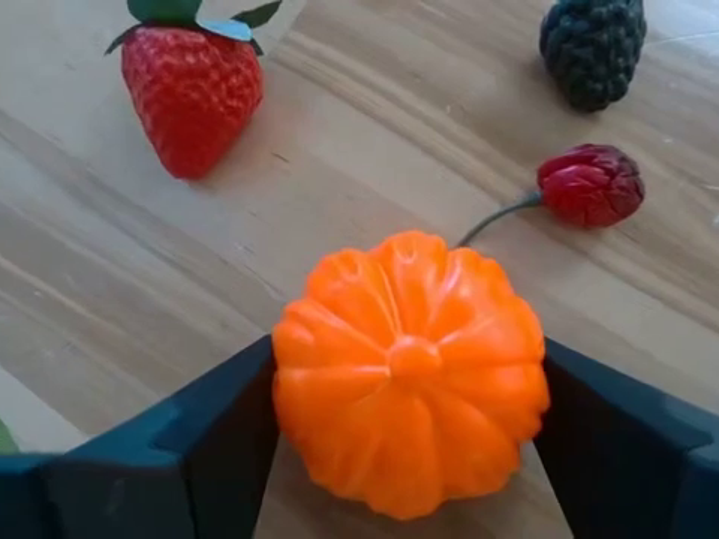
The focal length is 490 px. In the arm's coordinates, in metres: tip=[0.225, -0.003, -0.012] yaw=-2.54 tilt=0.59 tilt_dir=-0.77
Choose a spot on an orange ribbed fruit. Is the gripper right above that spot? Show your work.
Orange ribbed fruit: pixel (408, 393)
Spot straight below the gripper: (408, 355)
Offset right in the picture ≈ 0.001 m
Offset up in the picture ≈ -0.008 m
Picture right, in the arm's axes = (cos(yaw), sin(yaw)) = (cos(-2.54), sin(-2.54)) = (-0.824, -0.566)
Picture up, in the arm's axes = (-sin(yaw), cos(yaw)) = (0.566, -0.824)
Move = offset right × picture right + offset up × picture up = 0.001 × (-0.824, -0.566) + (-0.008) × (0.566, -0.824) = (-0.005, 0.006) m
Goal = tip + move = (0.225, -0.003) + (-0.005, 0.006) = (0.220, 0.003) m
Length of the move = √((-0.005)² + 0.006²) = 0.008 m
Lined up (within 0.02 m)? 0.008 < 0.02, so yes
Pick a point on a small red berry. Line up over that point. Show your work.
Small red berry: pixel (592, 183)
Spot straight below the gripper: (408, 355)
Offset right in the picture ≈ 0.040 m
Offset up in the picture ≈ 0.035 m
Picture right, in the arm's axes = (cos(yaw), sin(yaw)) = (cos(-2.54), sin(-2.54)) = (-0.824, -0.566)
Picture up, in the arm's axes = (-sin(yaw), cos(yaw)) = (0.566, -0.824)
Move = offset right × picture right + offset up × picture up = 0.040 × (-0.824, -0.566) + 0.035 × (0.566, -0.824) = (-0.013, -0.051) m
Goal = tip + move = (0.225, -0.003) + (-0.013, -0.051) = (0.212, -0.054) m
Length of the move = √((-0.013)² + (-0.051)²) = 0.053 m
Lined up before the move (within 0.02 m)? 0.053 ≥ 0.02, so no
